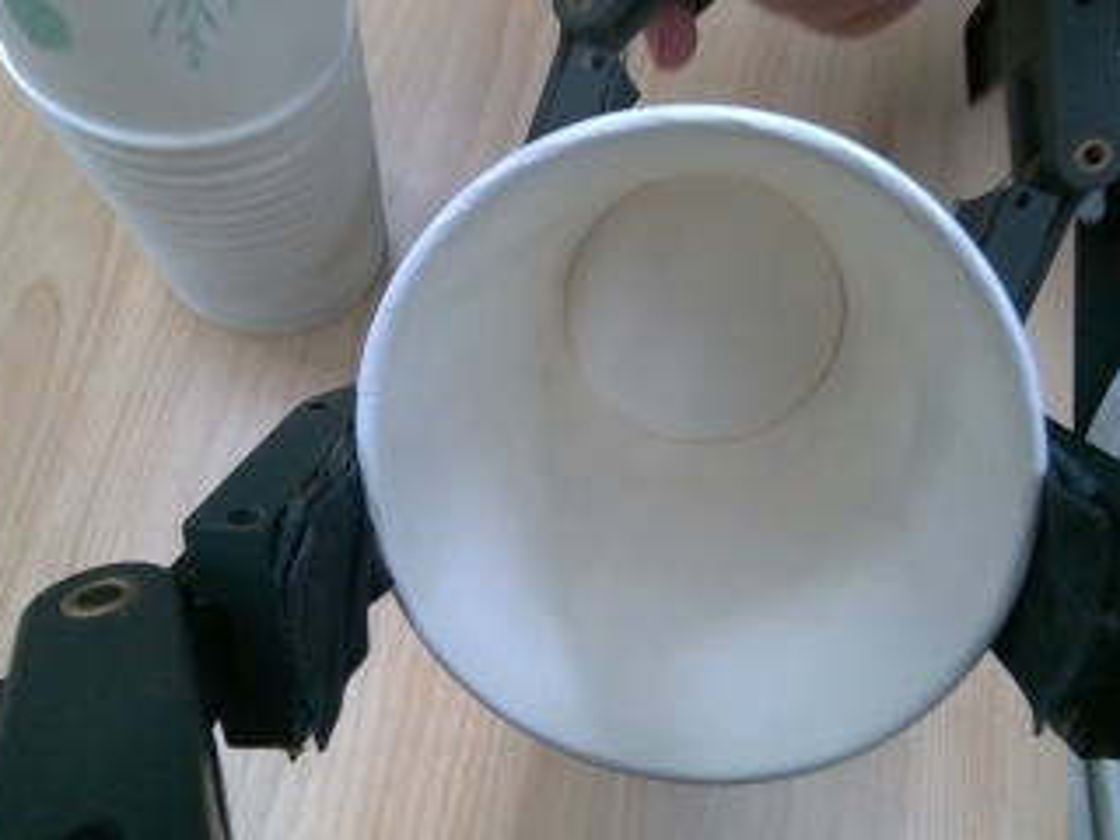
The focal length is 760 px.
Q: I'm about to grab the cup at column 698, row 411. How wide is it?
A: around 7.2 cm
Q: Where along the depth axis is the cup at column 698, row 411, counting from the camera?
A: around 14.4 cm
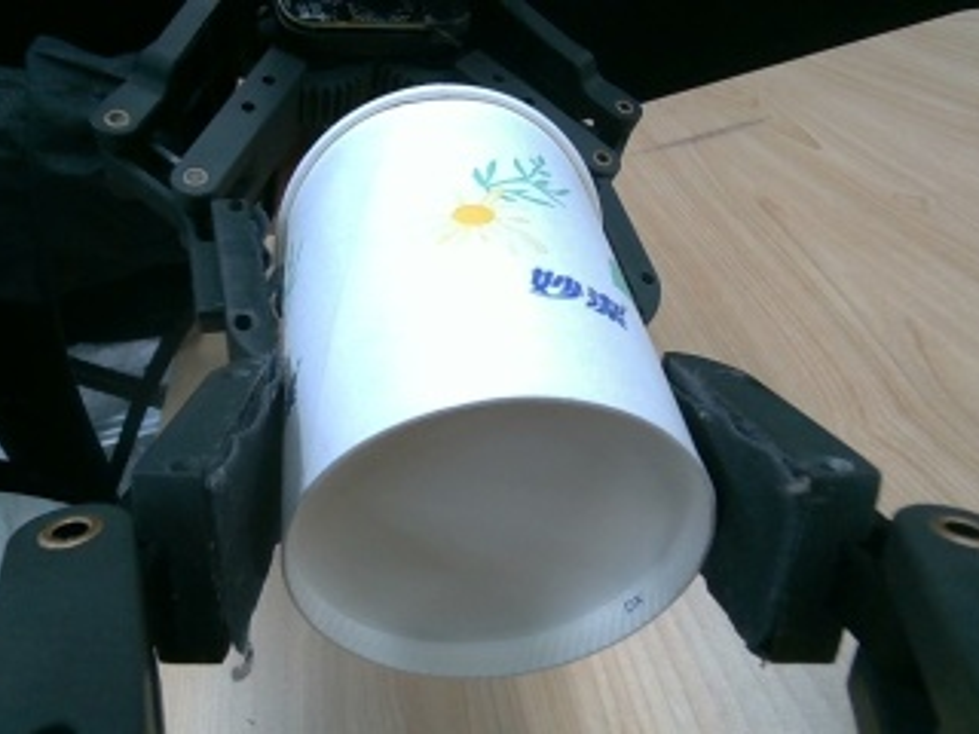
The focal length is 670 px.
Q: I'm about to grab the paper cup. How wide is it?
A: around 4.7 cm
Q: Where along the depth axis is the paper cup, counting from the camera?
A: around 8.0 cm
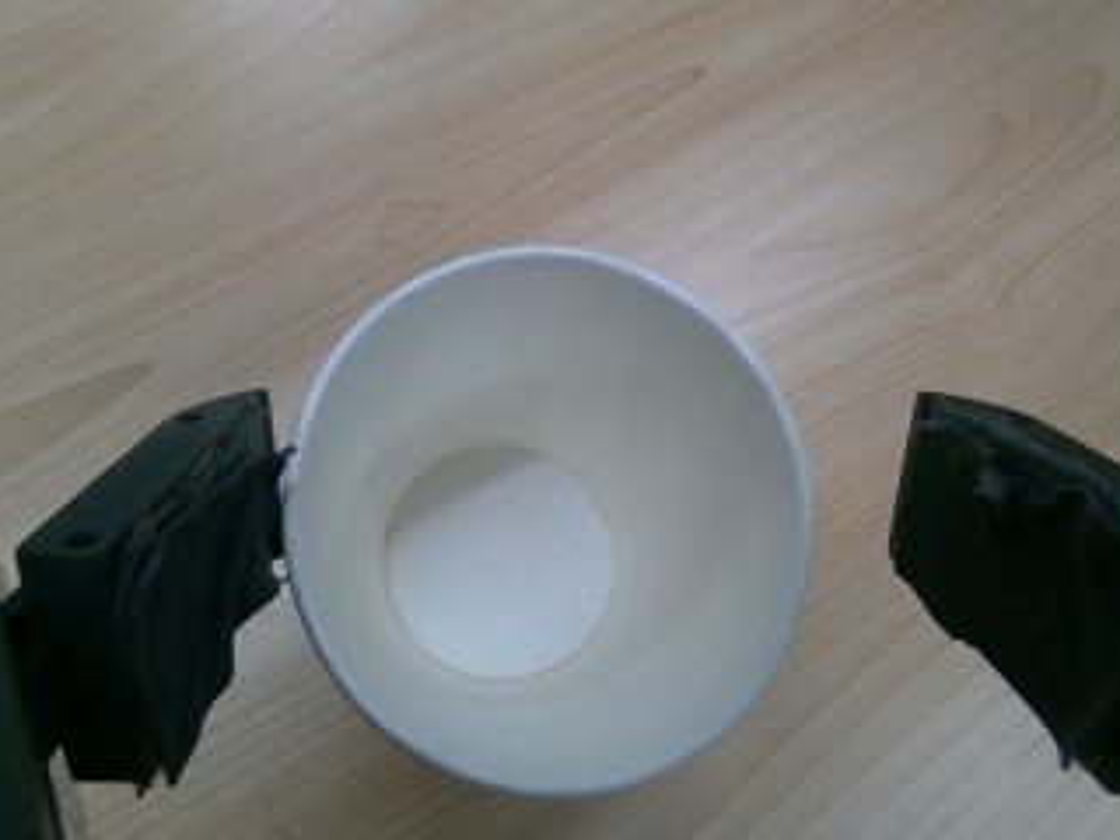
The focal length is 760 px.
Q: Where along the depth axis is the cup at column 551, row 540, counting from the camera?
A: around 17.6 cm
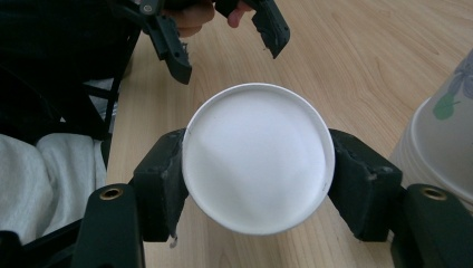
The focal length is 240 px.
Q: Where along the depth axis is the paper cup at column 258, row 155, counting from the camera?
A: around 8.7 cm
